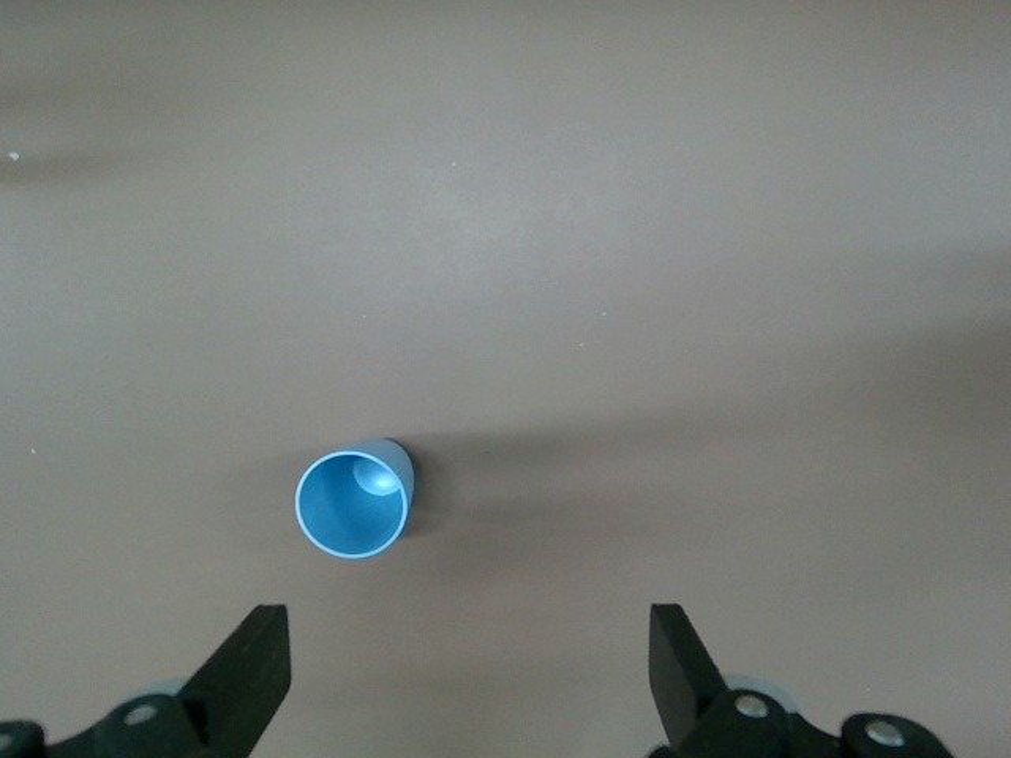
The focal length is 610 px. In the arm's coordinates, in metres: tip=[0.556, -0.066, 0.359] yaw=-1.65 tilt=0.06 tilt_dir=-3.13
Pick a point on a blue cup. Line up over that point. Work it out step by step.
Blue cup: pixel (353, 496)
Spot straight below the gripper: (496, 394)
Error right in the image ≈ -0.122 m
Error up in the image ≈ -0.078 m
Image right, in the arm's axes = (cos(yaw), sin(yaw)) = (cos(-1.65), sin(-1.65)) = (-0.079, -0.997)
Image up, in the arm's axes = (-sin(yaw), cos(yaw)) = (0.997, -0.079)
Move = error right × image right + error up × image up = -0.122 × (-0.079, -0.997) + (-0.078) × (0.997, -0.079) = (-0.068, 0.128) m
Goal = tip + move = (0.556, -0.066) + (-0.068, 0.128) = (0.488, 0.062) m
Distance to move = √((-0.068)² + 0.128²) = 0.145 m
Already lined up (within 0.02 m)? 0.145 ≥ 0.02, so no
